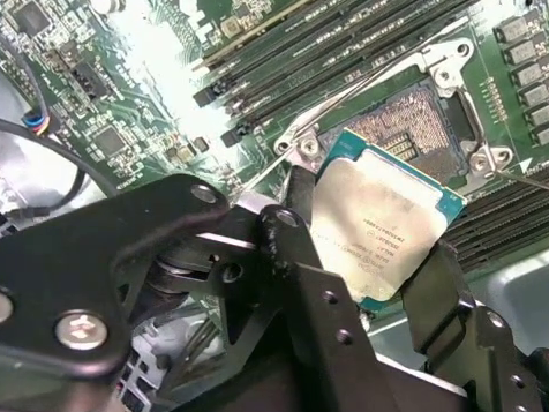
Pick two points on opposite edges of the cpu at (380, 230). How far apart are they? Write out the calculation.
True size ≈ 4.2 cm
Opposite edges: (314, 191), (425, 258)
Size in pixels = sqrt((425 - 314)^2 + (258 - 191)^2) = 130 px
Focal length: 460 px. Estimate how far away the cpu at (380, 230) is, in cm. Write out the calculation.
Depth = focal length * true size / size in pixels = 460 * 4.2 / 130 = 14.9 cm
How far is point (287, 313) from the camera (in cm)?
8.5
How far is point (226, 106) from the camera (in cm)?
21.5
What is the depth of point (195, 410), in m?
0.062
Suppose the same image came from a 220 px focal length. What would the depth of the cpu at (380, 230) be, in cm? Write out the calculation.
Depth = focal length * true size / size in pixels = 220 * 4.2 / 130 = 7.1 cm
